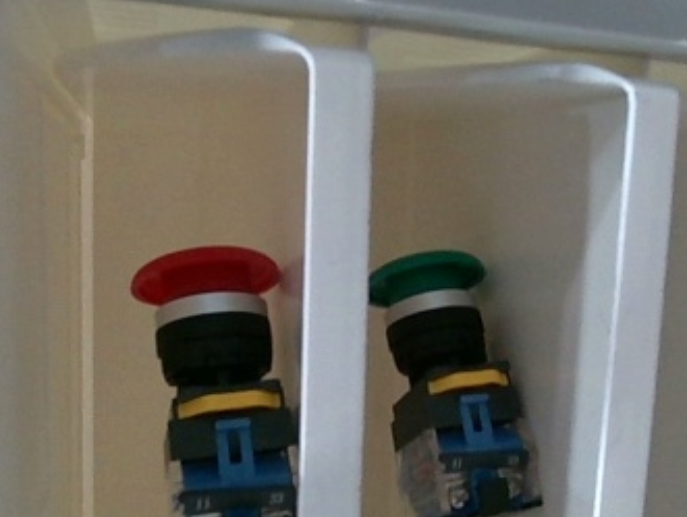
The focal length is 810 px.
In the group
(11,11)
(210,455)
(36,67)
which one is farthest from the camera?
(210,455)

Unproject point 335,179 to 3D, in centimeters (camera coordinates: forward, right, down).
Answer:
(14.8, -0.1, -1.4)

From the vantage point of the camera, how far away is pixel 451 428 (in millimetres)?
214

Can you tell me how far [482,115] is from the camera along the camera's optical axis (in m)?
0.238

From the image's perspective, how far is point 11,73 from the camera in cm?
14.9

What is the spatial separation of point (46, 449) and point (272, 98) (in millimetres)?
93

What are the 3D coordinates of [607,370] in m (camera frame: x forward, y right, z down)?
(0.169, 0.057, 0.024)

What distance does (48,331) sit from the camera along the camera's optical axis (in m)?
0.191

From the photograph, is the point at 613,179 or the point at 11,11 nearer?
the point at 11,11

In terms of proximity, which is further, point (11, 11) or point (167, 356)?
point (167, 356)

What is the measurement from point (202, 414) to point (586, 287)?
0.312 feet

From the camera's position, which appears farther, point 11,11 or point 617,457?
point 617,457

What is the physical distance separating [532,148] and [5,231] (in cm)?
12.8

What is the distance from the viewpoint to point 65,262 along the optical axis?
23.2cm

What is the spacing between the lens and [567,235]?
19.0 cm

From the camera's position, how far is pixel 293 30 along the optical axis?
15.0cm

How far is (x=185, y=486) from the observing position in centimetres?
18.7

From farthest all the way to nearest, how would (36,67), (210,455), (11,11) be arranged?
(210,455) → (36,67) → (11,11)

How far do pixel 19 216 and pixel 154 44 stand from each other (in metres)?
0.042

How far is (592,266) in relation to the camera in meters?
0.178

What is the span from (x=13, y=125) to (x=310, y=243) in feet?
0.192

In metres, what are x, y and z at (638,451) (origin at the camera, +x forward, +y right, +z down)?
(0.169, 0.064, 0.042)

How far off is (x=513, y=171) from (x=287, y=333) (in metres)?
0.078
